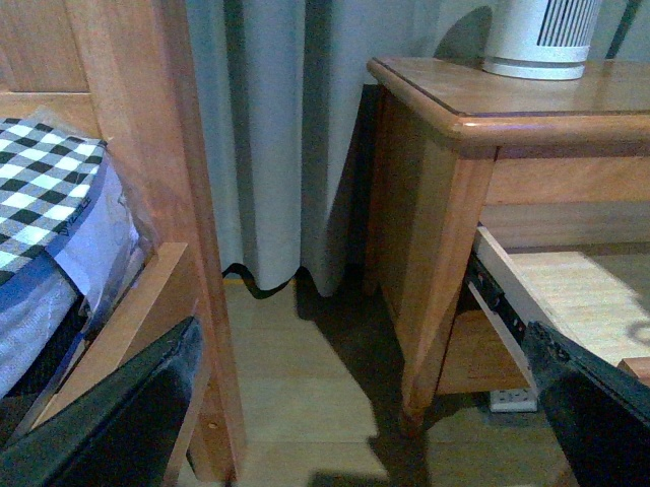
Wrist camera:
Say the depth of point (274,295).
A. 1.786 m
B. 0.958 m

B. 0.958 m

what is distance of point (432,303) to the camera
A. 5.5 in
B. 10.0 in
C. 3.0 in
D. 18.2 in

D. 18.2 in

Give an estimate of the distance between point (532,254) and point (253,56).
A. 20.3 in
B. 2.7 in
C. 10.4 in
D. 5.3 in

A. 20.3 in

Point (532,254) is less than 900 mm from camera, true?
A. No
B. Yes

B. Yes

